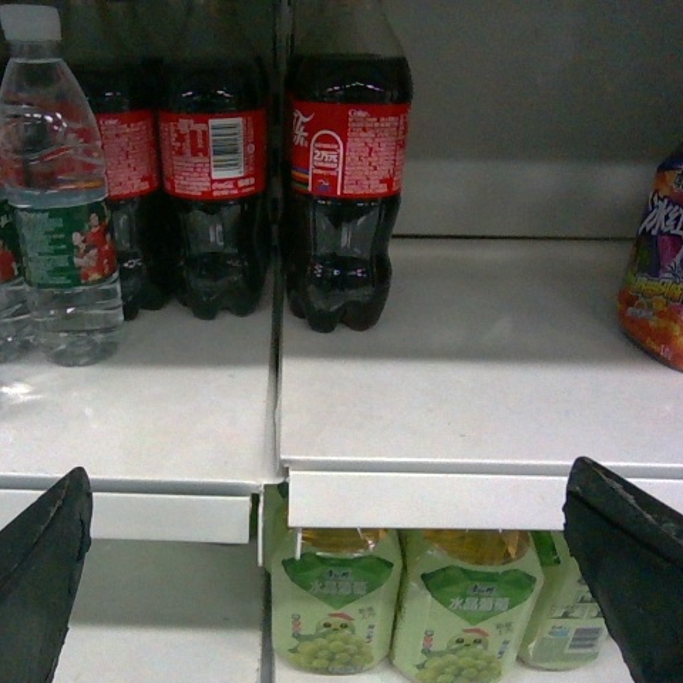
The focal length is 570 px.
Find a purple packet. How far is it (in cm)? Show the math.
Position in the image: (675, 269)
Edges: (666, 158), (666, 364)
Apparent span = 364 - 158 = 206 px
Real span ≈ 13.9 cm
Depth = focal length × real span / apparent span = 570 × 13.9 / 206 = 38.5 cm
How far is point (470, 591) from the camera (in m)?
0.392
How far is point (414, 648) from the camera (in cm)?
43.0
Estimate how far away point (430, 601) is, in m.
0.402
